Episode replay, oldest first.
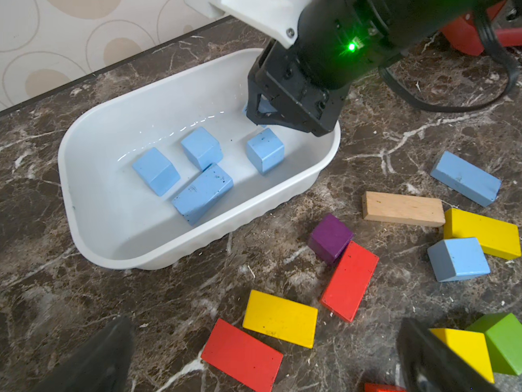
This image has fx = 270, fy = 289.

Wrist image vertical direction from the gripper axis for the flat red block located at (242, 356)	Down.
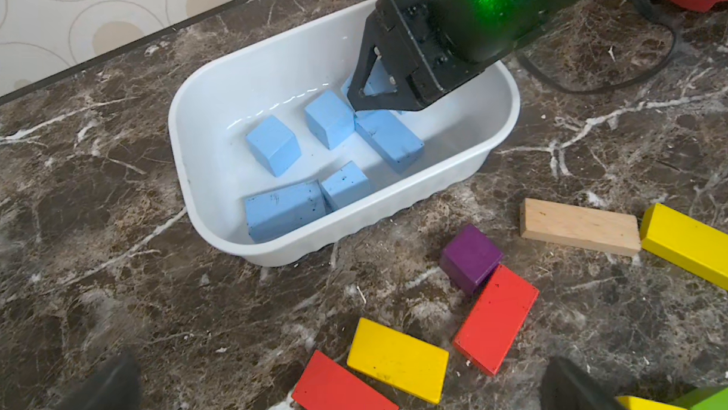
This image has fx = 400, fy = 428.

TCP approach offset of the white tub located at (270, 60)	27.7 centimeters.
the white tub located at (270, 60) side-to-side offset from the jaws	Left: 6.1 centimeters.
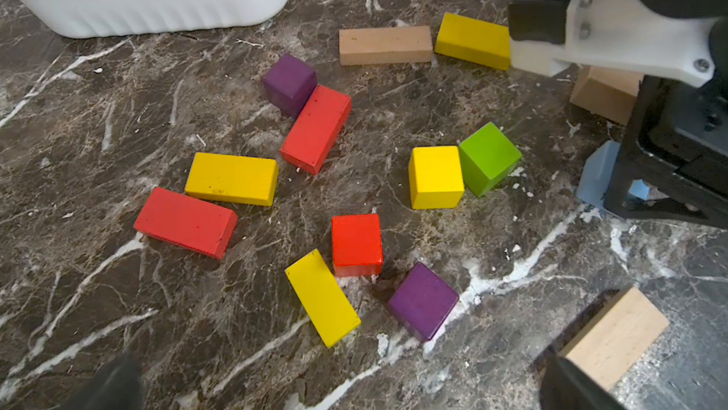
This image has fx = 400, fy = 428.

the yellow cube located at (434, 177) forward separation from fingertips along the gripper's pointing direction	15.8 centimeters.
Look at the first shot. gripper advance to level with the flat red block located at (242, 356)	6.7 centimeters.
